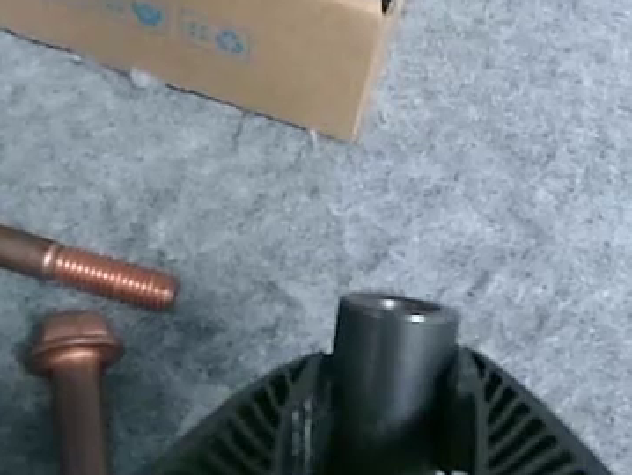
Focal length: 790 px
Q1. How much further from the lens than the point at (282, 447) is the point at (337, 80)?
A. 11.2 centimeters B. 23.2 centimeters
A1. A.

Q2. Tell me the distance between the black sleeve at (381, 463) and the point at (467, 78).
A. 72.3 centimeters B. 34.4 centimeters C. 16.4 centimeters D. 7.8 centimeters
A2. C.

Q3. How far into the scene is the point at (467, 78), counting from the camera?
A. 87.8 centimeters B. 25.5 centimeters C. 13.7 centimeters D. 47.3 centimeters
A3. B.

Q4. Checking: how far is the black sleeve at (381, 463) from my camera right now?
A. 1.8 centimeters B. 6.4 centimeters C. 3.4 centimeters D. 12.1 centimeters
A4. D.

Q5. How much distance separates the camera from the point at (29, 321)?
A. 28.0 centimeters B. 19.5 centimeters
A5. B.

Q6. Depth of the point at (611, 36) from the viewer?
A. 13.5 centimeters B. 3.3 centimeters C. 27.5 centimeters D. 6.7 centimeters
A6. C.

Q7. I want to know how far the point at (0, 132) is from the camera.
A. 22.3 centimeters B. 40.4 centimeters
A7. A.

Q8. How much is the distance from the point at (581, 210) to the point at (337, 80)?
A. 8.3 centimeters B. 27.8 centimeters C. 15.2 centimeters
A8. A.

